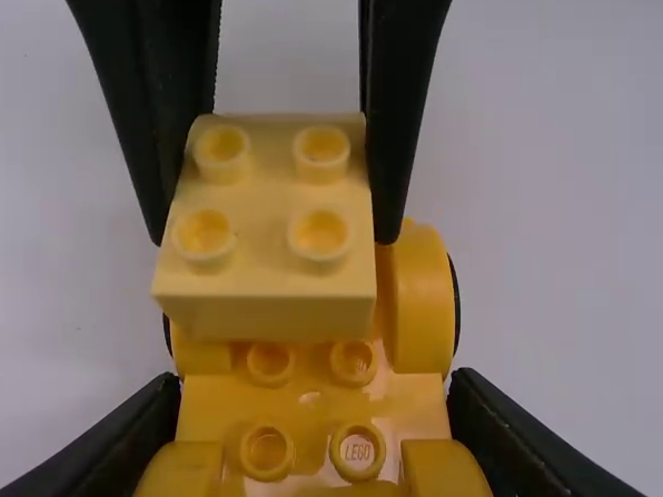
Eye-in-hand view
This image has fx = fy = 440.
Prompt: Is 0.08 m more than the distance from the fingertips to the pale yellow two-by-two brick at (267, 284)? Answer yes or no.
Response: yes

